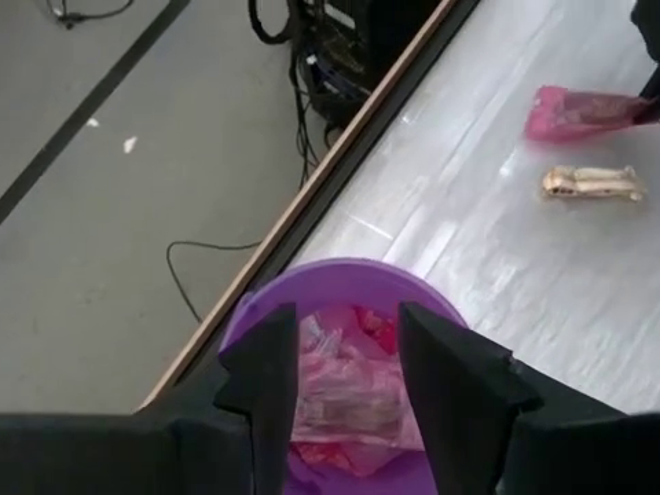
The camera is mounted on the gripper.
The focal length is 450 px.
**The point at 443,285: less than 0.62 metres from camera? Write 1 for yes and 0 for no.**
1

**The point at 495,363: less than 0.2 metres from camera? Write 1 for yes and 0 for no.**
1

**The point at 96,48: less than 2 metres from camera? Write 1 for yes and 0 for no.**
1

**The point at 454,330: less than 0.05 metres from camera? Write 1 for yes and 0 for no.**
0

